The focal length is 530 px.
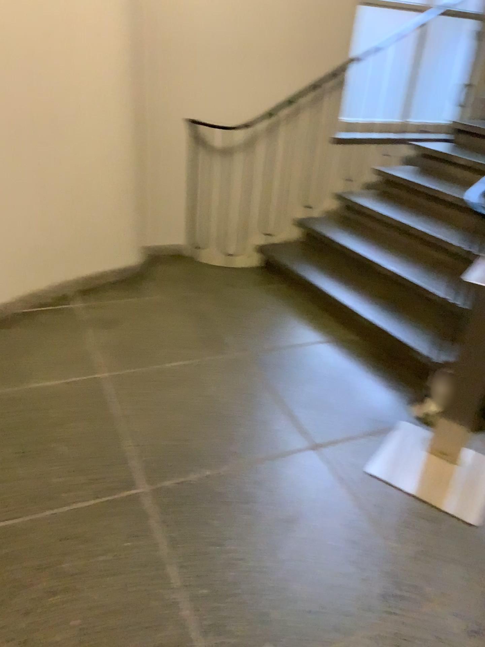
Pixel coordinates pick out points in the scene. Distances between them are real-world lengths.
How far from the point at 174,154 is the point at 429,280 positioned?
5.94ft

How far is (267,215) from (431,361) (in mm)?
1919

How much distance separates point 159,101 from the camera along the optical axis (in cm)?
332

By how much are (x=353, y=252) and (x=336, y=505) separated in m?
1.82

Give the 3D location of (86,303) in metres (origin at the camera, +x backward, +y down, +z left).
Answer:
(-3.01, -0.07, 0.88)

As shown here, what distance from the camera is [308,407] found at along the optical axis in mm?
2336

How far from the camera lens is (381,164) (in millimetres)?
4160

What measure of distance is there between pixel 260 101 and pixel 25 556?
3072 millimetres

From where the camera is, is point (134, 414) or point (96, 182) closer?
point (134, 414)

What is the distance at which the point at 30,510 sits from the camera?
1.70 meters

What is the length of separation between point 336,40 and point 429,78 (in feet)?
2.57

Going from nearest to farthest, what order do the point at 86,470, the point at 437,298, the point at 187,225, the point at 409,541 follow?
1. the point at 409,541
2. the point at 86,470
3. the point at 437,298
4. the point at 187,225

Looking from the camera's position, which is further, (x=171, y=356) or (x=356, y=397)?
(x=171, y=356)

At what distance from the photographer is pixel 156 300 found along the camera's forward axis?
3.13 m

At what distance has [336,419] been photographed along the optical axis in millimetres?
2270

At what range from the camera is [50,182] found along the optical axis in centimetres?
278

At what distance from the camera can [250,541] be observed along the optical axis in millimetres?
1675

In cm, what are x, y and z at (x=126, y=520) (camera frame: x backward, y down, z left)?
(-170, 65, 37)

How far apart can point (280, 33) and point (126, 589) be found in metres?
3.29

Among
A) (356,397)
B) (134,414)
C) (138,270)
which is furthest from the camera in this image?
(138,270)

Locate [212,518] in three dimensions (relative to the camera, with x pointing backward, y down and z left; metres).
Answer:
(-1.74, 0.66, 0.10)

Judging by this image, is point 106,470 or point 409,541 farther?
point 106,470

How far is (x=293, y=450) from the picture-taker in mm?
2076
